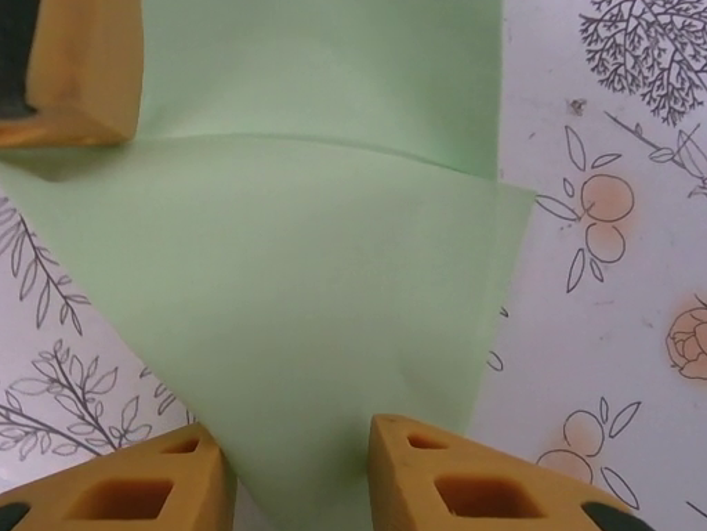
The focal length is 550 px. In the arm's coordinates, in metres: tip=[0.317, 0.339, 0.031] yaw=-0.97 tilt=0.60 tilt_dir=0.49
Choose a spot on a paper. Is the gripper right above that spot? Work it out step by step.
Paper: pixel (290, 248)
Going straight down, the gripper lands at: (298, 433)
Error right in the image ≈ -0.001 m
Error up in the image ≈ 0.035 m
Image right, in the arm's axes = (cos(yaw), sin(yaw)) = (cos(-0.97), sin(-0.97)) = (0.565, -0.825)
Image up, in the arm's axes = (-sin(yaw), cos(yaw)) = (0.825, 0.565)
Move = error right × image right + error up × image up = -0.001 × (0.565, -0.825) + 0.035 × (0.825, 0.565) = (0.028, 0.021) m
Goal = tip + move = (0.317, 0.339) + (0.028, 0.021) = (0.345, 0.360) m
Length of the move = √(0.028² + 0.021²) = 0.035 m
Lined up (within 0.02 m)? 0.035 ≥ 0.02, so no
